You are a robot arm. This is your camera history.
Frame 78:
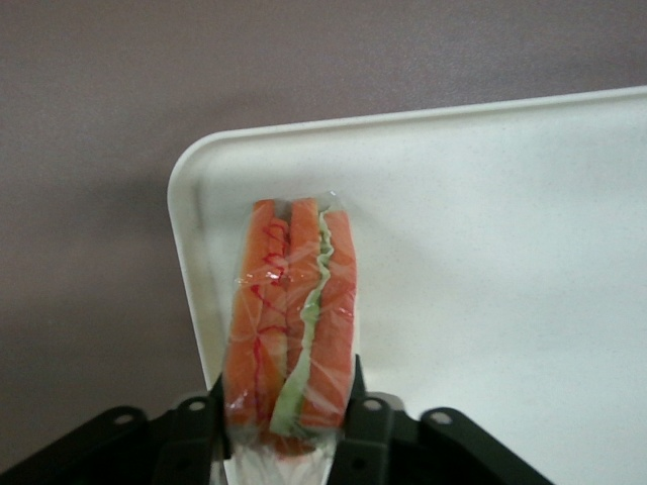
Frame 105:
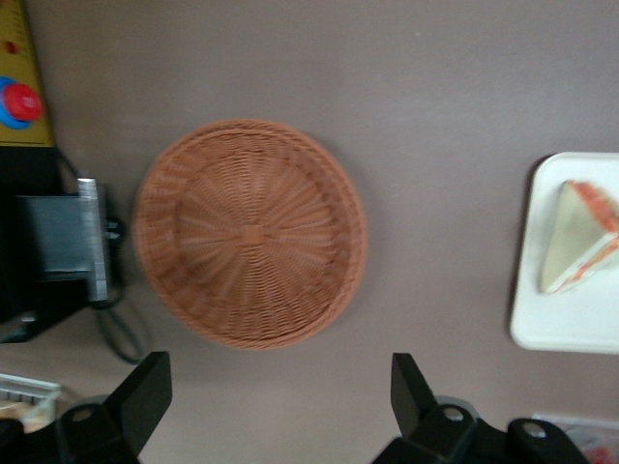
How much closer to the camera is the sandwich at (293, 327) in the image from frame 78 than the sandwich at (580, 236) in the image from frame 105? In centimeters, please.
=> 32.5 cm
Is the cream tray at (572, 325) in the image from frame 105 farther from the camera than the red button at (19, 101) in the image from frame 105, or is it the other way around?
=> The cream tray
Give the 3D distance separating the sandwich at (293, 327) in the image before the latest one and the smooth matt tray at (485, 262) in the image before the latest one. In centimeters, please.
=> Approx. 11.8 cm
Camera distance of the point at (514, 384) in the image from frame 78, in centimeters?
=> Approx. 22.2 cm
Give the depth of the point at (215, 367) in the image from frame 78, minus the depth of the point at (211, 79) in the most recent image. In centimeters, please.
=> -25.9 cm
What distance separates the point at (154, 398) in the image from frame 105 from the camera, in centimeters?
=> Approx. 13.2 cm
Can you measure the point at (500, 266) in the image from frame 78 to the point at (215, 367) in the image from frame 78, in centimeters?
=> Approx. 16.5 cm
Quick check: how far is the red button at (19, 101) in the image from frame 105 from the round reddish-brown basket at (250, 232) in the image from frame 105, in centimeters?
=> Approx. 30.8 cm
